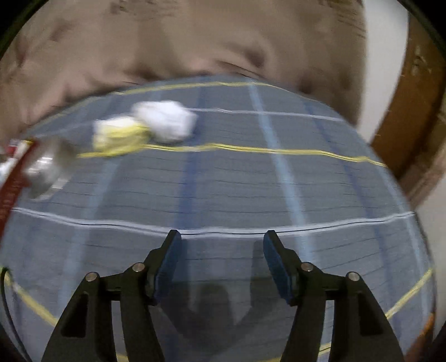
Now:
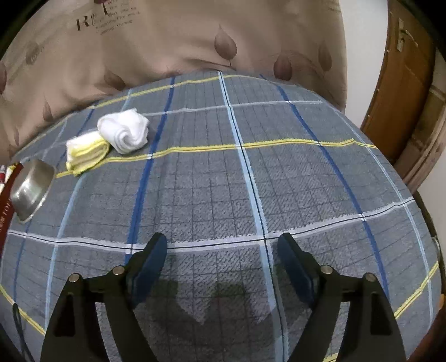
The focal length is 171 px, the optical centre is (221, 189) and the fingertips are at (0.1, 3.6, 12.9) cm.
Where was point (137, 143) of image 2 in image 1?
[182, 135]
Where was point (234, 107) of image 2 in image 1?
[267, 115]
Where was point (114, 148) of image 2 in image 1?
[155, 136]
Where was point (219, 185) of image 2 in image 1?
[260, 183]
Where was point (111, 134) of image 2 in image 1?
[155, 122]
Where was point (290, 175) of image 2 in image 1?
[318, 181]
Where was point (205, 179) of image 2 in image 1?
[246, 176]
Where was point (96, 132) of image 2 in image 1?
[130, 118]
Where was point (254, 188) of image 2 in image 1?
[289, 189]
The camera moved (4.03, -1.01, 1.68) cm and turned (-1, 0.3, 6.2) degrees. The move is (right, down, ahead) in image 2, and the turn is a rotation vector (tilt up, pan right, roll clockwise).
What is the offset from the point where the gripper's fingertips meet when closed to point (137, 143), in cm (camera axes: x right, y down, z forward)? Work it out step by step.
Same point in image 1: (182, 135)
Lens distortion: too large to triangulate
Depth by eye ≈ 18.6 cm
Right of the camera ≈ -10.3 cm
Down from the camera ≈ -5.6 cm
From the fingertips = (right, down, depth) - fingertips = (-10.3, -5.6, 18.6) - (0.1, 3.6, 12.9) = (-10.4, -9.2, 5.7) cm
Would closing now pinch that exact spot? no
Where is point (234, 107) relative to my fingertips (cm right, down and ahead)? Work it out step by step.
Same point in image 1: (267, 115)
Lens distortion: too large to triangulate
Depth by eye ≈ 24.6 cm
Right of the camera ≈ 2.0 cm
Down from the camera ≈ -12.8 cm
From the fingertips = (right, down, depth) - fingertips = (2.0, -12.8, 24.6) - (0.1, 3.6, 12.9) = (1.9, -16.4, 11.7) cm
Would closing now pinch that exact spot? no
